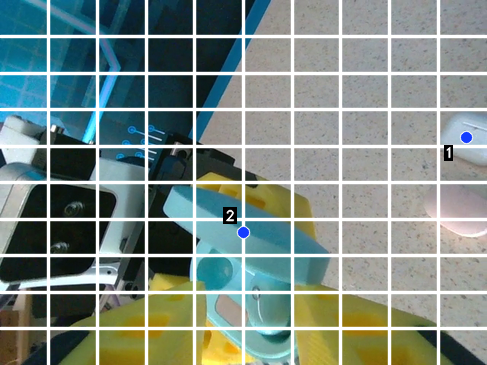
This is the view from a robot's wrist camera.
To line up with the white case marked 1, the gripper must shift right.
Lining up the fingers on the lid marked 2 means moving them zero centimetres left and three centimetres up.
